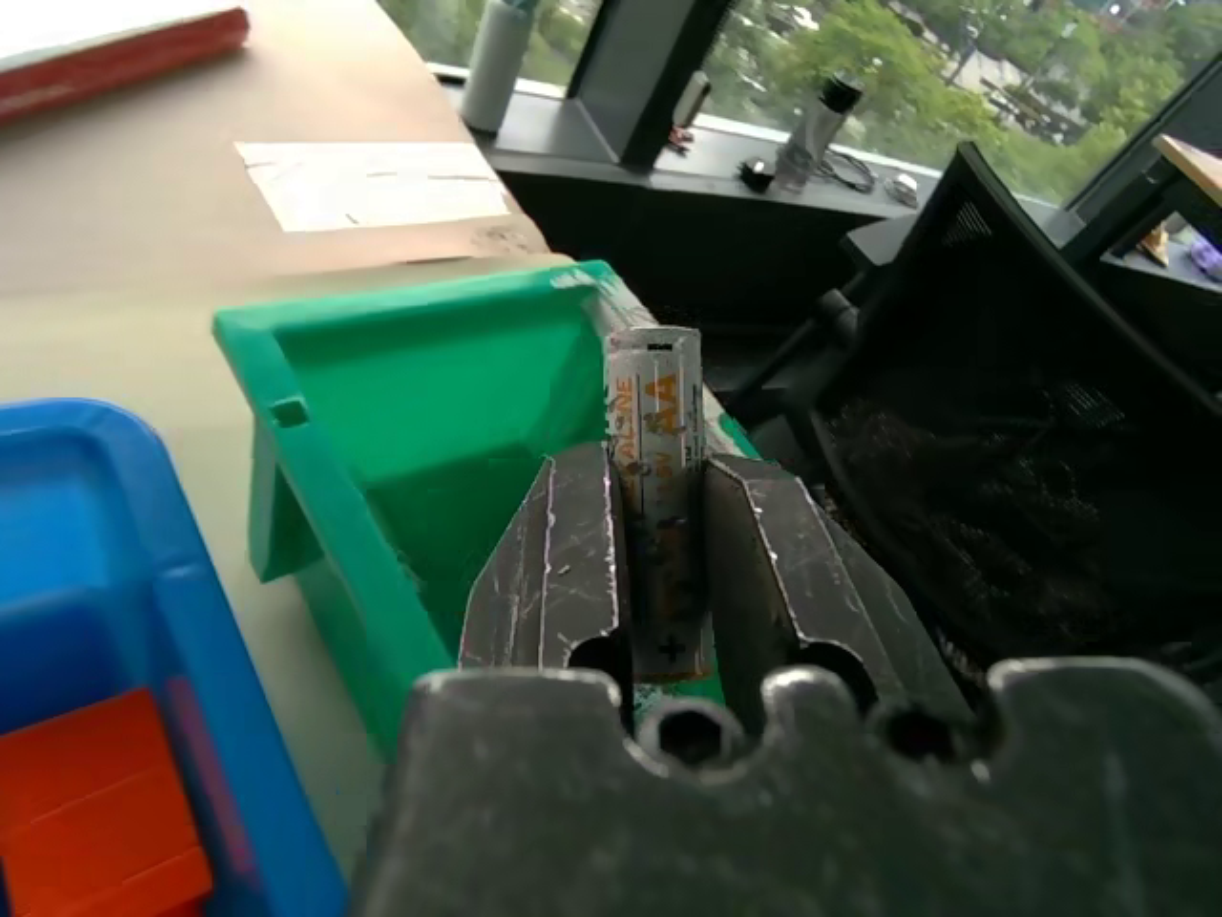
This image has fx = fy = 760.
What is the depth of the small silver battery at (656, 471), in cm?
9.7
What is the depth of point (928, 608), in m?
0.907
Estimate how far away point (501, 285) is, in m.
0.253
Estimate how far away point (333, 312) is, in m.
0.215
